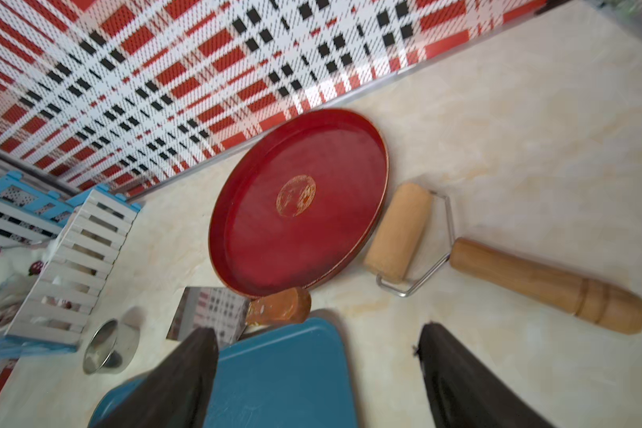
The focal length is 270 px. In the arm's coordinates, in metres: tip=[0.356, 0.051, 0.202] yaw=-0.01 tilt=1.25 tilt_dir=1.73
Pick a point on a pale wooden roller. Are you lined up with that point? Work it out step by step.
Pale wooden roller: at (606, 305)
Spot straight below the gripper: (417, 408)
Gap right in the picture ≈ 0.139 m
Gap up in the picture ≈ 0.042 m
Picture right, in the arm's axes = (cos(yaw), sin(yaw)) = (cos(-0.01), sin(-0.01)) = (1.000, -0.010)
Picture up, in the arm's axes = (-sin(yaw), cos(yaw)) = (0.010, 1.000)
Move = gap right × picture right + gap up × picture up = 0.139 × (1.000, -0.010) + 0.042 × (0.010, 1.000) = (0.139, 0.041) m
Goal = tip + move = (0.356, 0.051) + (0.139, 0.041) = (0.495, 0.092) m
Length of the move = √(0.139² + 0.041²) = 0.145 m
Lined up (within 0.02 m)? 0.145 ≥ 0.02, so no
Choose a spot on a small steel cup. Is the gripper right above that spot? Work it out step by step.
Small steel cup: at (115, 358)
Spot straight below the gripper: (417, 408)
Gap right in the picture ≈ -0.409 m
Gap up in the picture ≈ 0.070 m
Picture right, in the arm's axes = (cos(yaw), sin(yaw)) = (cos(-0.01), sin(-0.01)) = (1.000, -0.010)
Picture up, in the arm's axes = (-sin(yaw), cos(yaw)) = (0.010, 1.000)
Move = gap right × picture right + gap up × picture up = -0.409 × (1.000, -0.010) + 0.070 × (0.010, 1.000) = (-0.408, 0.074) m
Goal = tip + move = (0.356, 0.051) + (-0.408, 0.074) = (-0.052, 0.125) m
Length of the move = √((-0.408)² + 0.074²) = 0.415 m
Lined up (within 0.02 m)? 0.415 ≥ 0.02, so no
